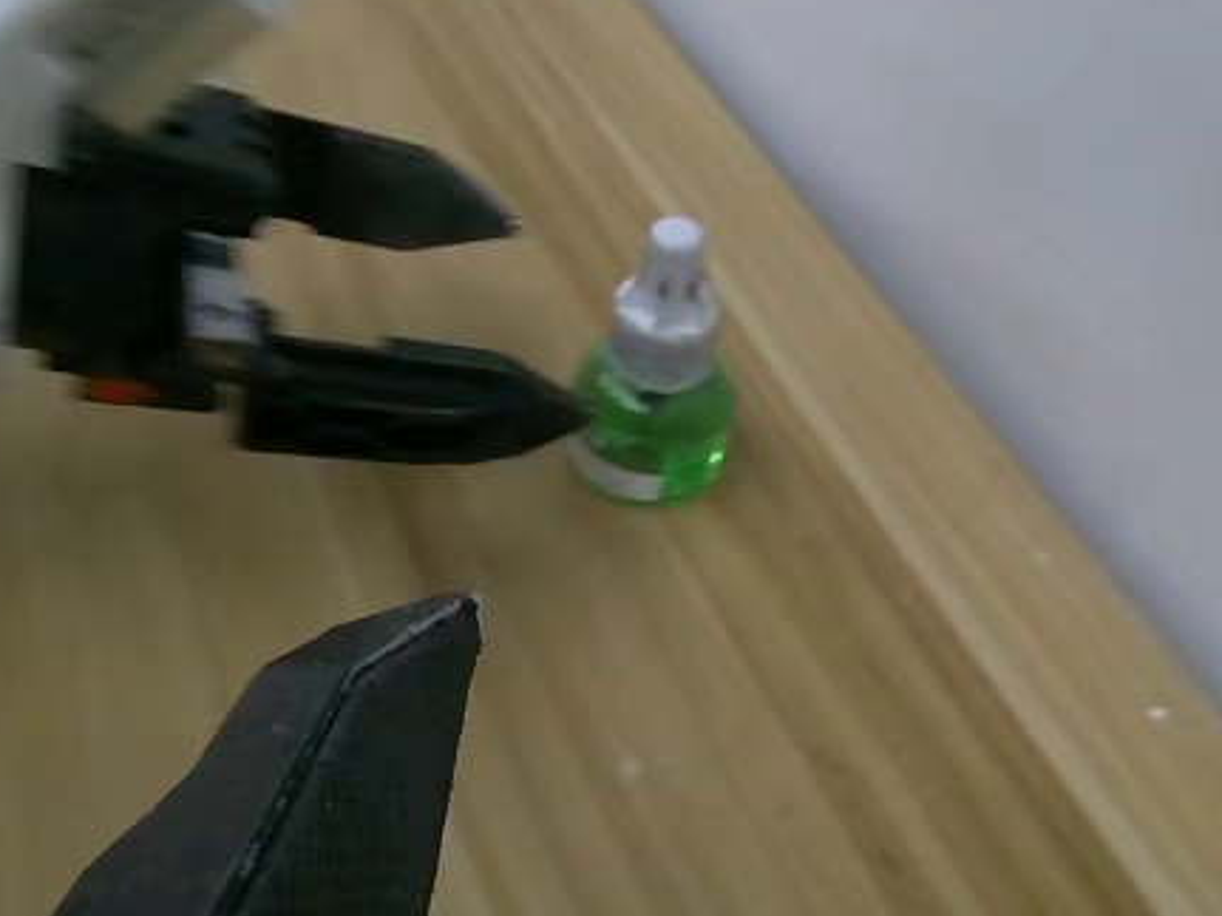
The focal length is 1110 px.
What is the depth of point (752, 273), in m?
0.37
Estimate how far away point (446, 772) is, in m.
0.09
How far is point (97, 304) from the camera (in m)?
0.21
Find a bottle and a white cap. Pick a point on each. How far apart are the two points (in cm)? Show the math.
Bottle: pixel (653, 387), depth ≈ 27.8 cm
White cap: pixel (667, 310), depth ≈ 26.8 cm
Difference in the image plane ≈ 1.8 cm
Depth difference = 27.8 - 26.8 = 1.0 cm
Total distance = sqrt(difference in the image plane^2 + depth difference^2) = sqrt(1.8^2 + 1.0^2) = 2.1 cm
